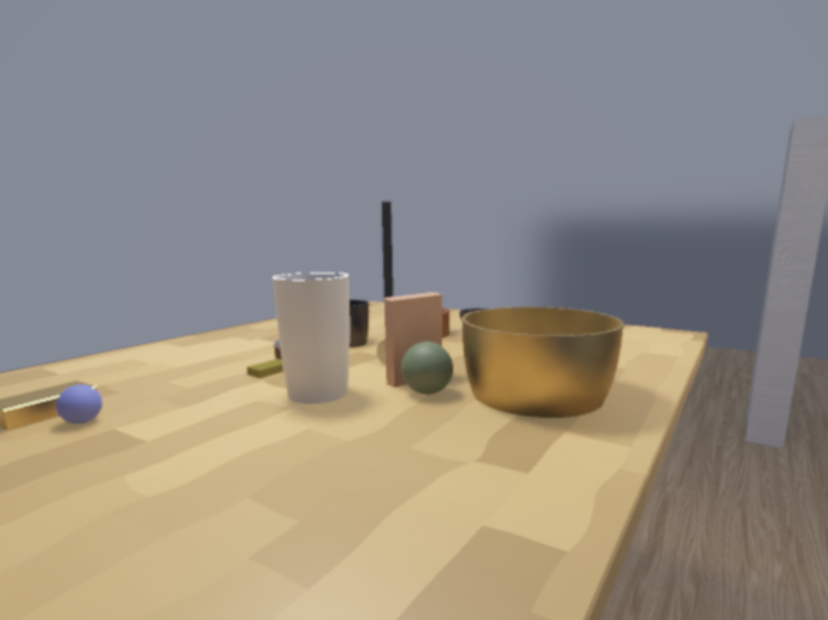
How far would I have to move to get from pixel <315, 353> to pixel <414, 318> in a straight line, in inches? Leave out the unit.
6
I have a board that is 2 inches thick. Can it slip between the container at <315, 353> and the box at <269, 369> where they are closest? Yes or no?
yes
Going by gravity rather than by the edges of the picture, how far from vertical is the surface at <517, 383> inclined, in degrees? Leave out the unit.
9
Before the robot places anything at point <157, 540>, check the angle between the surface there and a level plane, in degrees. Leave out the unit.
0
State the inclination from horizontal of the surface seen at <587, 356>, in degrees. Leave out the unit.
87
